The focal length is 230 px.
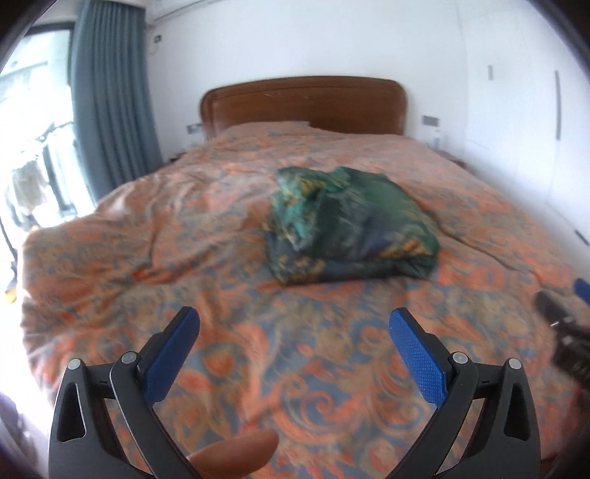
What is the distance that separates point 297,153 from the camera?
1.084m

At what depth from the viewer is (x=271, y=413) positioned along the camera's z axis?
15.5 centimetres

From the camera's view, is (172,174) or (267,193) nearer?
(267,193)

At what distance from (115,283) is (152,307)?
11.7 centimetres

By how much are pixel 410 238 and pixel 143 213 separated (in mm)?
658

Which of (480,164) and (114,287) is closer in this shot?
(114,287)

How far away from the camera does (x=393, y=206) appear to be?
0.292 m

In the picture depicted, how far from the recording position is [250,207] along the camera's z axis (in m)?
0.522

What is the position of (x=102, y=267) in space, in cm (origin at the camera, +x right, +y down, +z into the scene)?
(-37.5, 4.6, 32.9)

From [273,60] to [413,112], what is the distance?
1288 millimetres

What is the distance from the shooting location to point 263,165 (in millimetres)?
882

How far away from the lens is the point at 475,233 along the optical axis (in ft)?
1.209

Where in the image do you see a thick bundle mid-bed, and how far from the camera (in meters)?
(222, 331), 0.256 meters

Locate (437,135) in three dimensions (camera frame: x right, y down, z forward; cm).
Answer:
(136.2, -102.2, 164.7)

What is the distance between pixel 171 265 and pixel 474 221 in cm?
64.6

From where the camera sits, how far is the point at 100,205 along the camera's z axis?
1.900ft

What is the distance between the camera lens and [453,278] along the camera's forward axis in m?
0.272

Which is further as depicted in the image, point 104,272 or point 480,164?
point 480,164
